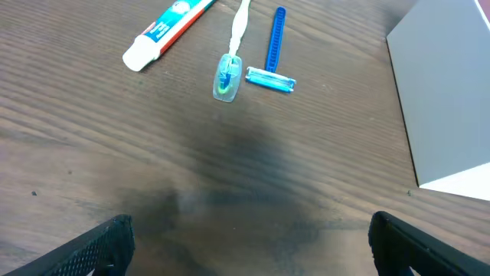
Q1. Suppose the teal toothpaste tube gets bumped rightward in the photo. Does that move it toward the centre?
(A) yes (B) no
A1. (A) yes

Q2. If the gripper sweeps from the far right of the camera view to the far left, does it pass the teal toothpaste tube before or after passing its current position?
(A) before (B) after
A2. (B) after

